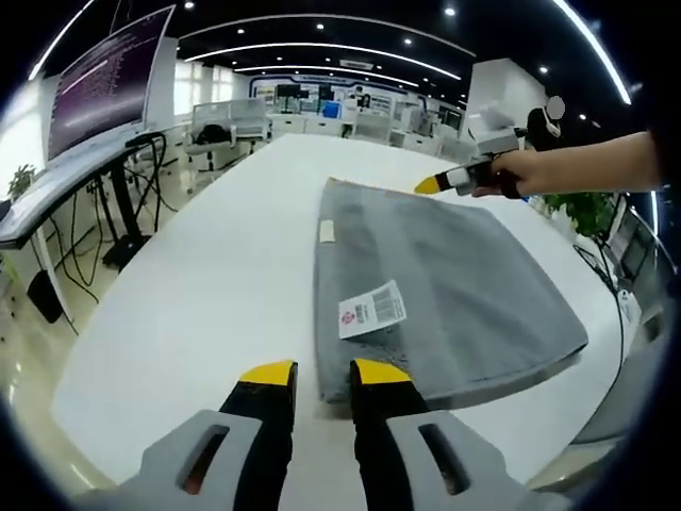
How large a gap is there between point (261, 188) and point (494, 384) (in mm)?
396

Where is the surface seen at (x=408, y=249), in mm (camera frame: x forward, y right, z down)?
(250, 85, -11)

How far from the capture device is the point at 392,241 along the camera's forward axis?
0.26 meters

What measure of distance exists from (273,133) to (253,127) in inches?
10.57

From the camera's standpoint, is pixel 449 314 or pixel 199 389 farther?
pixel 449 314

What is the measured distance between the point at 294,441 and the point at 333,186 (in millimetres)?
360

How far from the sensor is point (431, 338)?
0.15 meters

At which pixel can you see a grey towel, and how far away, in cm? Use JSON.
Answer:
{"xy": [447, 277], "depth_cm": 21.9}

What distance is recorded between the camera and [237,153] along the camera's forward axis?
280.9 centimetres

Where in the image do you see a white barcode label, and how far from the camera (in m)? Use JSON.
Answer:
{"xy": [372, 309], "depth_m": 0.148}

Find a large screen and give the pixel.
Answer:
(106,75)

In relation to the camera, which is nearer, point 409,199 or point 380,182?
point 409,199

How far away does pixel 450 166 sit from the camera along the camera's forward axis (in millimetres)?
868

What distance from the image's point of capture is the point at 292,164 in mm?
485

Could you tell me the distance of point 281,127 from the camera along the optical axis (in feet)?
7.64

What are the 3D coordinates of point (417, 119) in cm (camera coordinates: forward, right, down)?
(290.3, 132.9, -220.2)

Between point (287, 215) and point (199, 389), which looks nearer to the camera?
point (199, 389)

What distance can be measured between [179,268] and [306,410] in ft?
0.56

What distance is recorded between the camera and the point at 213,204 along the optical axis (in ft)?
0.95

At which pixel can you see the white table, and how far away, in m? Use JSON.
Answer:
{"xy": [213, 266], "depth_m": 0.191}

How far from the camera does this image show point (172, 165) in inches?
109.91
